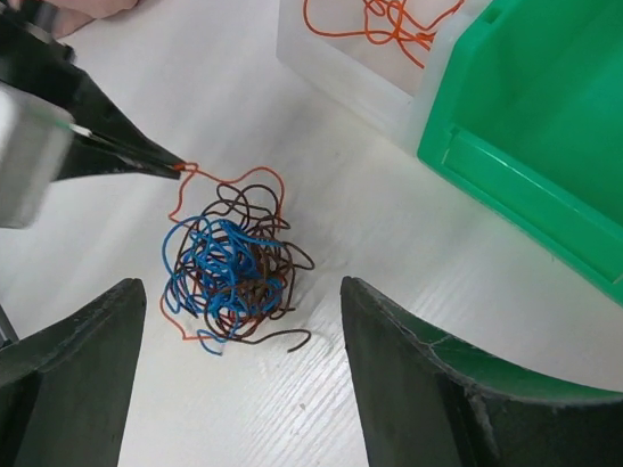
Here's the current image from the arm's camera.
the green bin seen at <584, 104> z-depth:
11 inches
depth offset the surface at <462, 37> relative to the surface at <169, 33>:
-8 inches
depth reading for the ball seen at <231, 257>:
11 inches
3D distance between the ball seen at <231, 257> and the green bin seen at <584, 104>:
8 inches
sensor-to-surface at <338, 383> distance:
11 inches
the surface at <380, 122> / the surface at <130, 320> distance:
8 inches
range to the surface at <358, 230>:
12 inches
